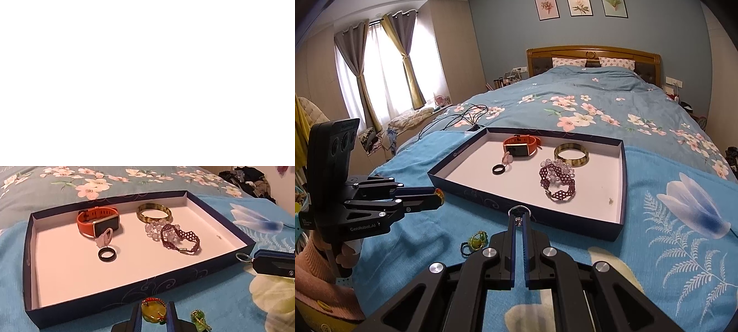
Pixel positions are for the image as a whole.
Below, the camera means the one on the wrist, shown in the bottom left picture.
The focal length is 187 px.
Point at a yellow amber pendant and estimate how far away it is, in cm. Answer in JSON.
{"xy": [152, 311], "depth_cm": 12.3}
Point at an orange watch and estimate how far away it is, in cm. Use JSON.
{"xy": [96, 221], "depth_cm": 24.2}
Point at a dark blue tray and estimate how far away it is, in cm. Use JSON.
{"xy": [120, 293], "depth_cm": 16.6}
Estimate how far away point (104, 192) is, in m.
0.509
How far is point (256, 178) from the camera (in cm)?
141.3
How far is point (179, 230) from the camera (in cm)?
27.8
